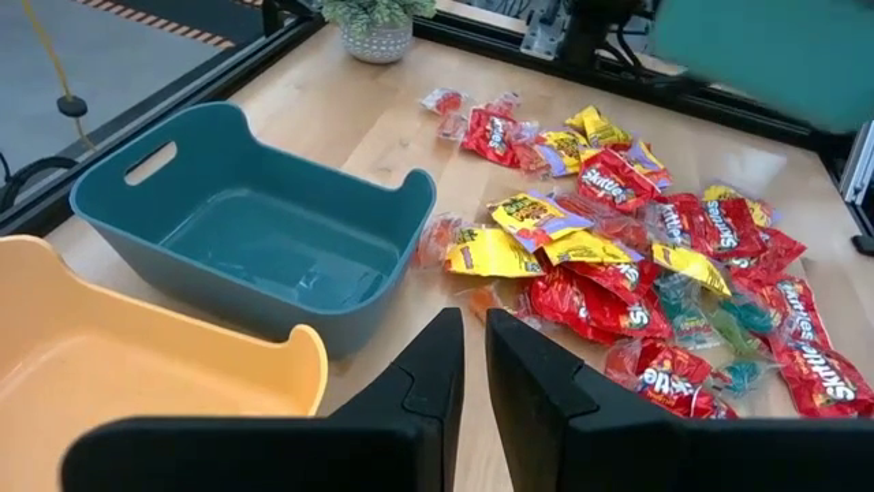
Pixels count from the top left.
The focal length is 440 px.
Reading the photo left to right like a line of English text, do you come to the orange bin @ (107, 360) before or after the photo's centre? before
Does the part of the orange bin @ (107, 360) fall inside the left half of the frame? yes
